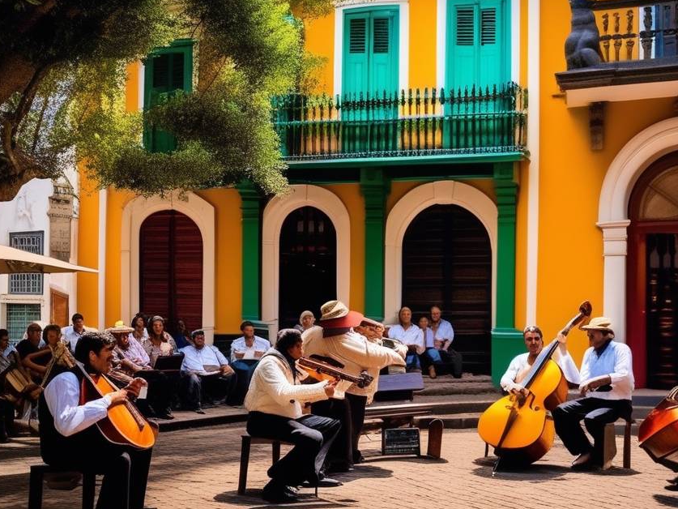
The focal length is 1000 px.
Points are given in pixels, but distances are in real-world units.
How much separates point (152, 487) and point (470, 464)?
3.27 m

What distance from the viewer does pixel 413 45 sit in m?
16.9

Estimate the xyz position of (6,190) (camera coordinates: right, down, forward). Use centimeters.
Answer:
(-338, -65, 1026)

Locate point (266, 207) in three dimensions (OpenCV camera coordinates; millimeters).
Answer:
(-1297, -844, 17837)

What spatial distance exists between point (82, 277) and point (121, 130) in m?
7.06

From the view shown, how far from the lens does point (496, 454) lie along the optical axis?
384 inches

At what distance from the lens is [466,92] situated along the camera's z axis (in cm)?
1591

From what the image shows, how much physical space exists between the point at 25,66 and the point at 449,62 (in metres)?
9.49

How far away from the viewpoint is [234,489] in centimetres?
857

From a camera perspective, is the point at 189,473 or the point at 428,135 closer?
the point at 189,473

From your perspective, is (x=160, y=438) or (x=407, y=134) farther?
(x=407, y=134)

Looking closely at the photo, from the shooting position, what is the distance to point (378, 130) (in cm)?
1653

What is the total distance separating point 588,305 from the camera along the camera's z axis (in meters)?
9.32

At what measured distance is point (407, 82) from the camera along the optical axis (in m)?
16.9

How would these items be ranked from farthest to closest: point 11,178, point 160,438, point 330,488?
point 160,438
point 11,178
point 330,488

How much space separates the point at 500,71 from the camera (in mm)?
16263

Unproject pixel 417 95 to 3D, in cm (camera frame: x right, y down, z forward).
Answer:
(129, -260, 1631)

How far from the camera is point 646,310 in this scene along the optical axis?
1520 centimetres

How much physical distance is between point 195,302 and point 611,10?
8.85 metres

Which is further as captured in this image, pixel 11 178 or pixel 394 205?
pixel 394 205

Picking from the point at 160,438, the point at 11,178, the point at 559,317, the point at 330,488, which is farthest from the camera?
the point at 559,317

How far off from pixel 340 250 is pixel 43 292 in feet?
20.7

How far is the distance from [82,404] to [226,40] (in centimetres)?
667
